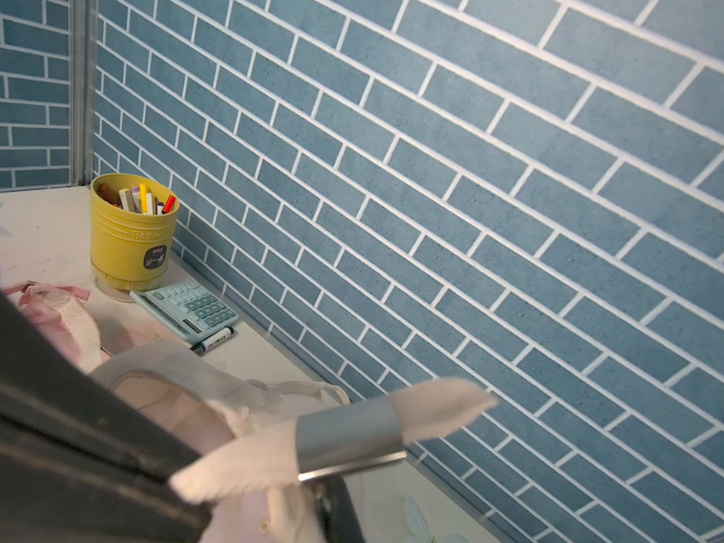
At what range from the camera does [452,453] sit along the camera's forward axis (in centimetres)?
56.6

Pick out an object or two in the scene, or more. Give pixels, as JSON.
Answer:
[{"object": "metal buckle", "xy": [350, 435]}]

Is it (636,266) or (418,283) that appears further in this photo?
(418,283)

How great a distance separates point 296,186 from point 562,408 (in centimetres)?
47.5

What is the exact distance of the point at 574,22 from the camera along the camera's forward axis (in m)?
0.401

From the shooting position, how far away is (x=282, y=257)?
1.958 feet

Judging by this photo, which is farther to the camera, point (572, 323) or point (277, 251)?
point (277, 251)

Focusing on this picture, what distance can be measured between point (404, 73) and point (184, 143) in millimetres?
409

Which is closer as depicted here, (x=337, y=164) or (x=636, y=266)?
(x=636, y=266)

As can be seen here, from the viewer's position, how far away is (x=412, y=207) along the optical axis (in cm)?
49.5

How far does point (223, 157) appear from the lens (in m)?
0.590

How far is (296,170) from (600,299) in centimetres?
43.0

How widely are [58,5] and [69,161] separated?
0.882 feet

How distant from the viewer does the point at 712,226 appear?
1.294 ft

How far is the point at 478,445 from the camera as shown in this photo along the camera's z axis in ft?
1.787

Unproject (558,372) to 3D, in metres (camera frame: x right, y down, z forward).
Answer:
(0.249, 0.124, 0.478)

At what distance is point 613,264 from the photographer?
43.2 cm

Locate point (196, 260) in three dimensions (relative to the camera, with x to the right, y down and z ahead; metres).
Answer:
(-0.344, -0.020, 0.677)
